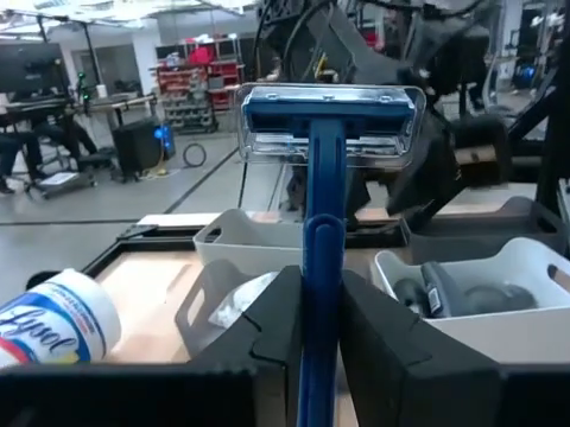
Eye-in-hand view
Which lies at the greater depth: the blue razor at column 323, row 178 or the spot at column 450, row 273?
spot at column 450, row 273

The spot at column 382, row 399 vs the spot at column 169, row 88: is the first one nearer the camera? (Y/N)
Y

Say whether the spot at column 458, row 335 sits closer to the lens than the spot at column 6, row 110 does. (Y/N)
Y

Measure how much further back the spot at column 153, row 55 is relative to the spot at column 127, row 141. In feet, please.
2.8

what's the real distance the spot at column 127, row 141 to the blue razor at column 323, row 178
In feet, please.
14.3

